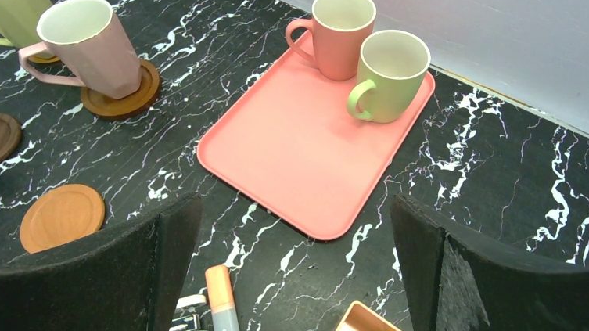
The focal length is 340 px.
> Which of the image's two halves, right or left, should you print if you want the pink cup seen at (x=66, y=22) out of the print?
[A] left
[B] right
[B] right
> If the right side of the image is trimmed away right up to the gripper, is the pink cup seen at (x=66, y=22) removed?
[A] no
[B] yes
[A] no
